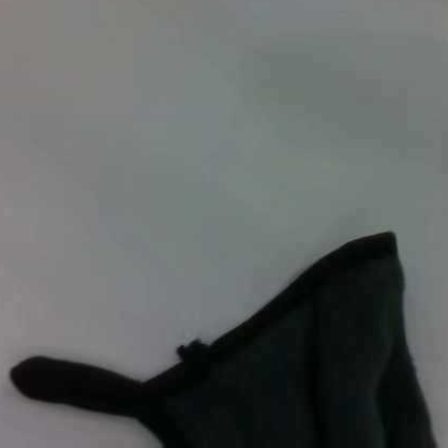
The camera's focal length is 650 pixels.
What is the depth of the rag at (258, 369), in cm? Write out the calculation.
True size: about 12.3 cm
Opposite edges: (71, 406), (407, 340)
Size in pixels = sqrt((407 - 71)^2 + (406 - 340)^2) = 342 px
Distance from the camera = focal length * true size / size in pixels = 650 * 12.3 / 342 = 23.4 cm
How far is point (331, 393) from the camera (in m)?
0.233
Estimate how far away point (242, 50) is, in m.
0.310
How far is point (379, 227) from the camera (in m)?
0.272
